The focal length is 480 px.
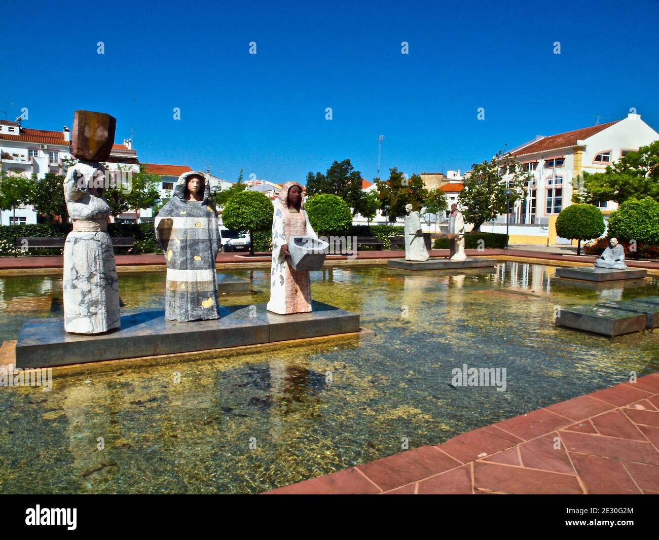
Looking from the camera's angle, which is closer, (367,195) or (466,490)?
(466,490)

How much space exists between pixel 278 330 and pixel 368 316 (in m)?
2.52

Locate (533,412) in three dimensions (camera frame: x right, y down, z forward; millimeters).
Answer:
(1700, 1191, 3988)

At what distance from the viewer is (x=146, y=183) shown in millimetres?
34094

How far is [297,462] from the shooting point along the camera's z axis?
3.25m

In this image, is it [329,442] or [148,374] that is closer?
[329,442]

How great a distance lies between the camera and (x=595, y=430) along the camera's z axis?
143 inches

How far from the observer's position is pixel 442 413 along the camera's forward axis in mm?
4141

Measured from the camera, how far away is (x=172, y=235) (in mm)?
5750

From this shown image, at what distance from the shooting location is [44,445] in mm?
3439

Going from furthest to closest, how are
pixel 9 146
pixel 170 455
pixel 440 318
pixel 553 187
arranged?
pixel 9 146 → pixel 553 187 → pixel 440 318 → pixel 170 455

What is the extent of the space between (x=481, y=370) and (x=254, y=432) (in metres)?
2.71

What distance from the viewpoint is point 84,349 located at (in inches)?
202

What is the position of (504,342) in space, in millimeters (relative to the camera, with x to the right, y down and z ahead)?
(2432, 1000, 6648)

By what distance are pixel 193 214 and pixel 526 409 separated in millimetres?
4214

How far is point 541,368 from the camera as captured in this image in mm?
5441

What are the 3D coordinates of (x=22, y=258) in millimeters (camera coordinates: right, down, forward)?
(-9914, -360, 15438)

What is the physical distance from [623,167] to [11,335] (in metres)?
32.7

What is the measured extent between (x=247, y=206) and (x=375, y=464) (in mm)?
15960

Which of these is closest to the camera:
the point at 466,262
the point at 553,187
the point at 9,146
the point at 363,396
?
the point at 363,396

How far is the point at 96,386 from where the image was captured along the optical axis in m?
4.66
